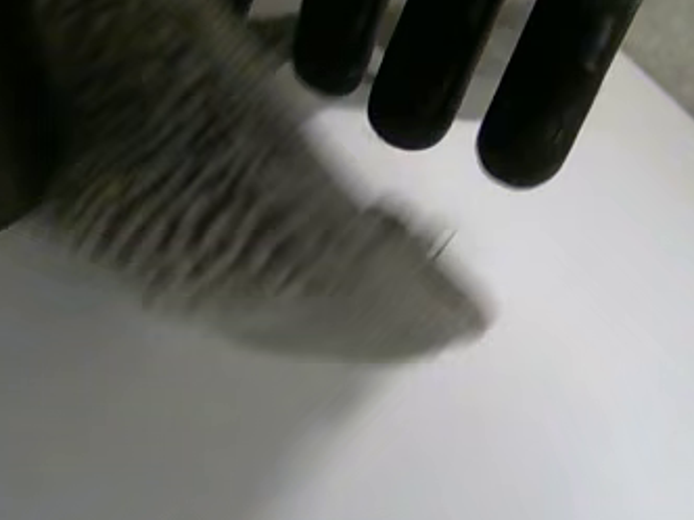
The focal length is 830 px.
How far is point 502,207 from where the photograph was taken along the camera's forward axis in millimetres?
287

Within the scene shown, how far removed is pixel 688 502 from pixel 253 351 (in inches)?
5.54

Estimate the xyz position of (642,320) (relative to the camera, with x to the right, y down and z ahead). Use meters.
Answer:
(0.101, 0.020, 0.295)

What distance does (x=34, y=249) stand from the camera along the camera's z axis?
15.2 centimetres

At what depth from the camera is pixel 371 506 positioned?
0.17m

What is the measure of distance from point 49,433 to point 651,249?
280 mm

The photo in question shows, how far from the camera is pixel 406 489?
0.576 feet

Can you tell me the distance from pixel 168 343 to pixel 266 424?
0.081 feet

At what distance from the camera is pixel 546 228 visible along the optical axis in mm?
296

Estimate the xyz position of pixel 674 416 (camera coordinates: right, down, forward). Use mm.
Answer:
(99, 47, 265)

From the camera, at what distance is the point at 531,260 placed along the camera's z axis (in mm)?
271

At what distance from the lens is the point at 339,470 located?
0.17 m

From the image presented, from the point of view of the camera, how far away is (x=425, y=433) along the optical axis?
188 mm

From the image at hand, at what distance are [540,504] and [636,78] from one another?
0.42 meters

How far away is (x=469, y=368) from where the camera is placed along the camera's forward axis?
0.693ft

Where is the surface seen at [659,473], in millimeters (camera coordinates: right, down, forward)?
(85, 58, 240)

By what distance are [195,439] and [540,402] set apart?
0.11 m

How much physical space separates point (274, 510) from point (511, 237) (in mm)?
149
